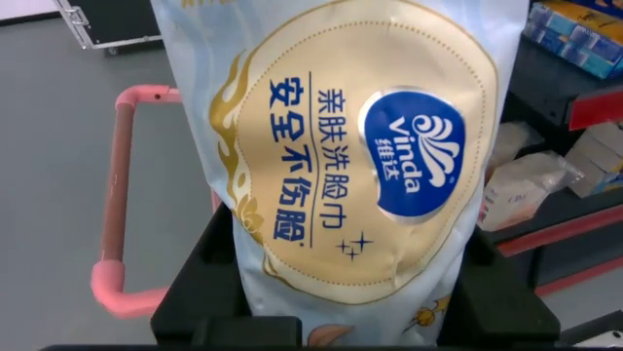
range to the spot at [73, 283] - 1.262 meters
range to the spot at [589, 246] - 1.153 meters
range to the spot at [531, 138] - 0.746 meters
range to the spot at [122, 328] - 1.148 meters
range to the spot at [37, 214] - 1.447 meters
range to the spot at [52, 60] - 2.190 meters
